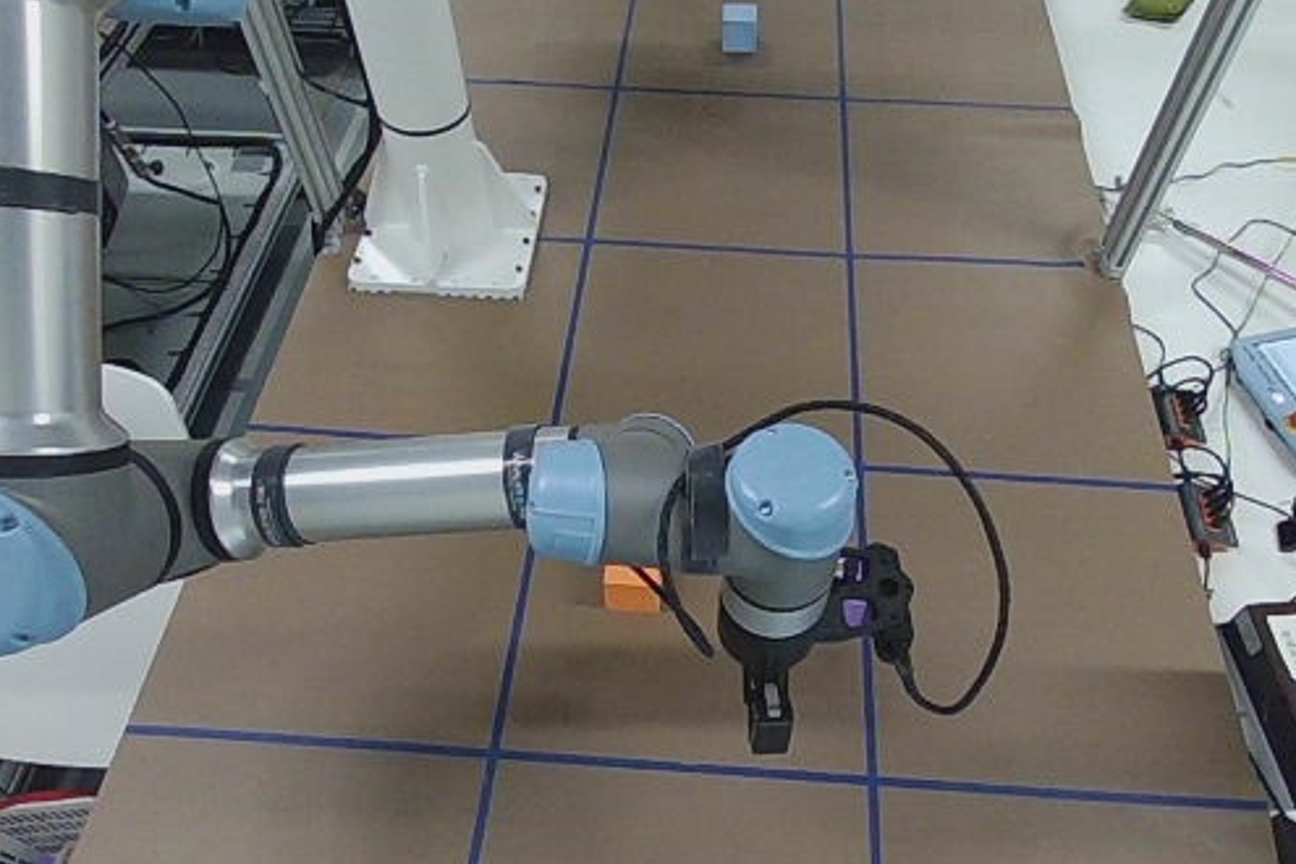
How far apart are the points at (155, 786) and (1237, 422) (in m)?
1.471
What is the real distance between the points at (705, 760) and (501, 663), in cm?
25.3
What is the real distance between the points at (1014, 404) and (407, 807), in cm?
90.6
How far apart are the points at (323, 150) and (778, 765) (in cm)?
103.9
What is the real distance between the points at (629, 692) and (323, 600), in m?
0.377
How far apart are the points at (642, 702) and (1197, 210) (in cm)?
133.8
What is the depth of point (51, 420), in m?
0.583
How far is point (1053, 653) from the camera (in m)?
1.090
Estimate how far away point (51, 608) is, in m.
0.575
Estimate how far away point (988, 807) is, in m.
0.989
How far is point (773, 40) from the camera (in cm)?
179.4
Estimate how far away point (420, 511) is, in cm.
70.5
